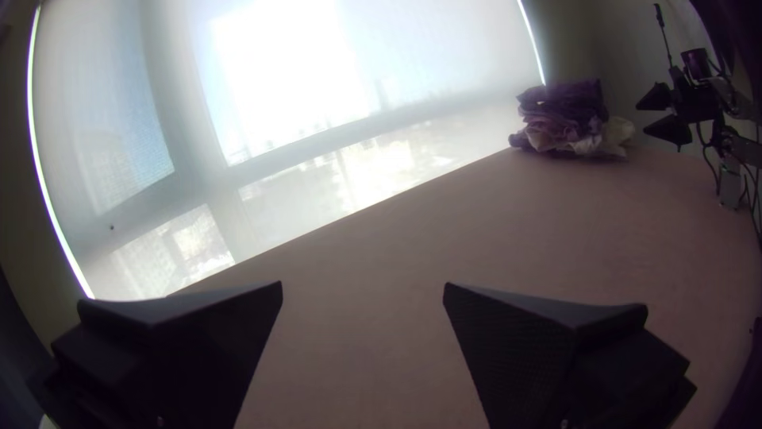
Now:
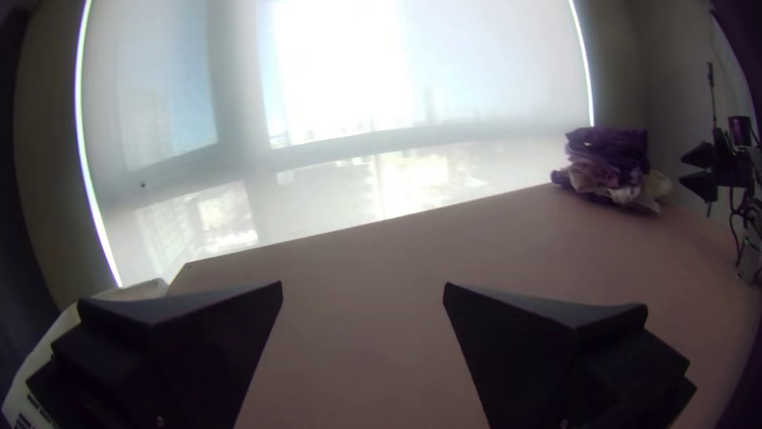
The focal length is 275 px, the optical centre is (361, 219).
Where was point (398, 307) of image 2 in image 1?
[384, 299]
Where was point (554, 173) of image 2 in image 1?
[512, 137]
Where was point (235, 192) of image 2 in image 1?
[207, 216]
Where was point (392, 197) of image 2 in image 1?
[359, 190]
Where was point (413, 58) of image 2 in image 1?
[357, 49]
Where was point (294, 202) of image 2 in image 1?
[264, 214]
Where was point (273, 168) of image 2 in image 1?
[234, 186]
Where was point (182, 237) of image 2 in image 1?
[165, 271]
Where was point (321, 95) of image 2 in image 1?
[271, 103]
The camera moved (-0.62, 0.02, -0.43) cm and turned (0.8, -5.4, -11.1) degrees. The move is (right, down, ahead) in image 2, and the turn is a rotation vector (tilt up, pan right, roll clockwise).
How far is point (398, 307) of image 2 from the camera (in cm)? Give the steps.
In image 1: (384, 299)
Lens distortion: small
Corrected for the turn = (384, 299) rotated by (-0.8, 5.4, 11.1) degrees = (394, 309)
Parallax in x = 394 - 398 = -4 px, too small to triangulate
Estimated depth ≈ 30.1 cm
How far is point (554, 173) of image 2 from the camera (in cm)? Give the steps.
In image 1: (512, 137)
Lens distortion: too large to triangulate
Estimated depth ≈ 61.6 cm
